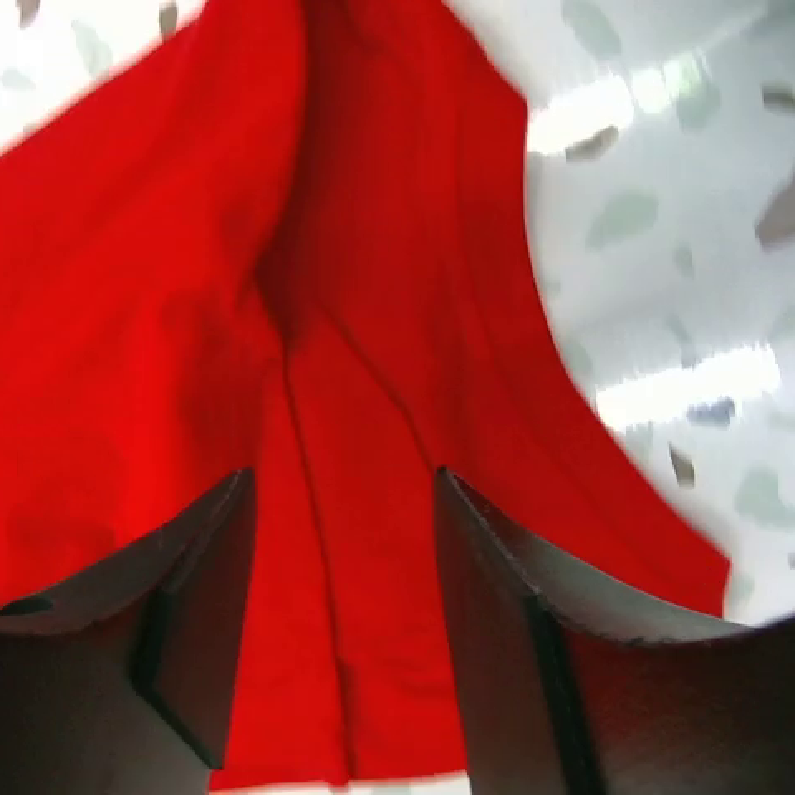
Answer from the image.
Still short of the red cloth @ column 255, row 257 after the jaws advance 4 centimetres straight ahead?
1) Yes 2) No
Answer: 1
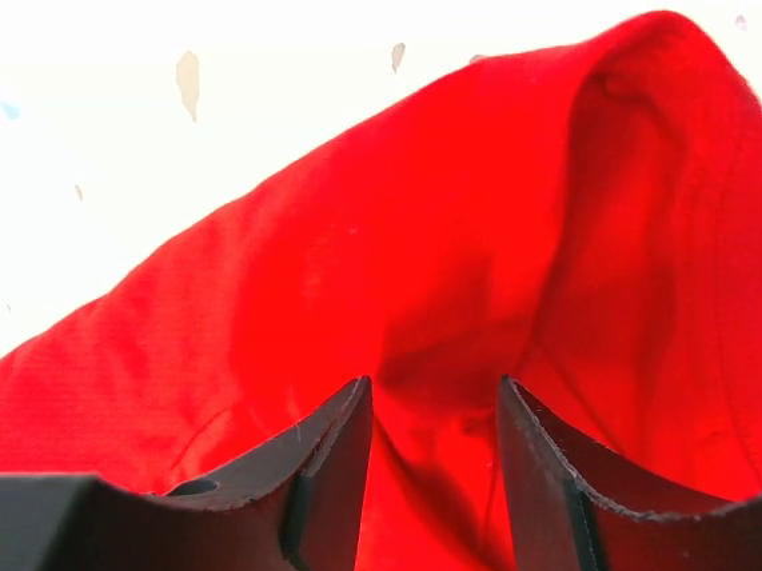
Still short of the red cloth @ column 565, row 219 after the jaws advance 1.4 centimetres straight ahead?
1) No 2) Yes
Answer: 2
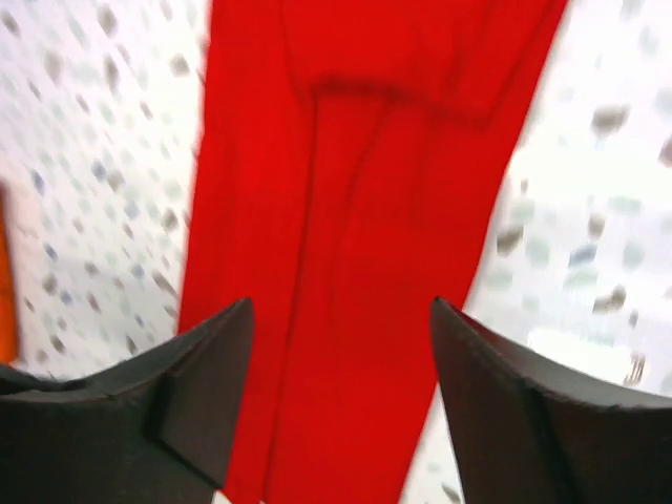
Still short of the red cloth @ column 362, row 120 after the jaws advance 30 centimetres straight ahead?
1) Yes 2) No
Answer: 2
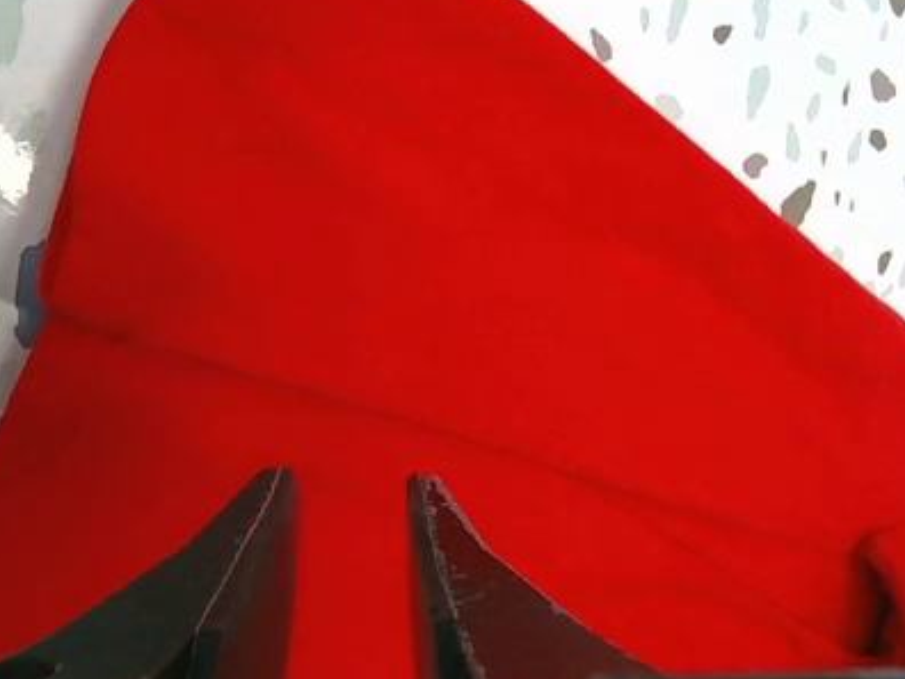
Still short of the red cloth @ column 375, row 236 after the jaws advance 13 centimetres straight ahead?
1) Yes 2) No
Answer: 2
